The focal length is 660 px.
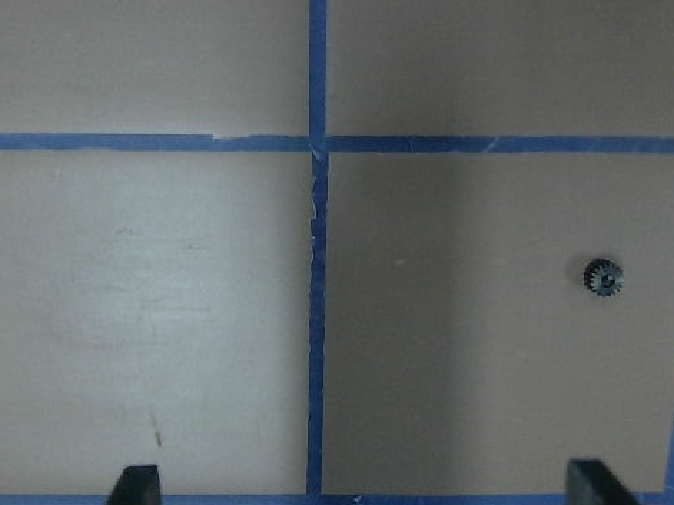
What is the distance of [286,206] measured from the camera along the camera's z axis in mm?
400

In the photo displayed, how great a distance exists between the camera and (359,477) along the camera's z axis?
17.69 inches

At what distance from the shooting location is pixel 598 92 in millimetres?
391

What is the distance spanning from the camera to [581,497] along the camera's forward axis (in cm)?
13.9

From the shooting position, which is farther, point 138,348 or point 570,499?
point 138,348

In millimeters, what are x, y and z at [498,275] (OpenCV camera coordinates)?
(100, 14, 417)

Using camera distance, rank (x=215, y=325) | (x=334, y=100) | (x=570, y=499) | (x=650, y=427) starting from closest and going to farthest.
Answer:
(x=570, y=499) → (x=334, y=100) → (x=215, y=325) → (x=650, y=427)

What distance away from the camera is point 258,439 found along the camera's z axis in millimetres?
439

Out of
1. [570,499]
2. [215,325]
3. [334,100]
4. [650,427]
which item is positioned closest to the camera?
[570,499]

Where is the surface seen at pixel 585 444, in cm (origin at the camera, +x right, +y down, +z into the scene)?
(16.4, 12.7, 45.0)

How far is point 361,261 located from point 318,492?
6.46 inches

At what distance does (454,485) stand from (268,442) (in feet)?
0.42

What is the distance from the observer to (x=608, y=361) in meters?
0.43

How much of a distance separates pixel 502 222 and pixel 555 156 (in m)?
0.05

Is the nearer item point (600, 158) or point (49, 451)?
point (600, 158)

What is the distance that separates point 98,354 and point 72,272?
0.06 meters

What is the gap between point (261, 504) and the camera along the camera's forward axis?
44.9 cm

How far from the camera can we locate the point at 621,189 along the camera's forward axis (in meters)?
0.41

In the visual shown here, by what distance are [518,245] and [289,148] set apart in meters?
0.15

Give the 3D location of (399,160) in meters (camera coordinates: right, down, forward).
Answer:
(0.037, -0.055, 0.395)

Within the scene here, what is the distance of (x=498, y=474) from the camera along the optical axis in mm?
453

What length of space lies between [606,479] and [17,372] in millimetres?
385
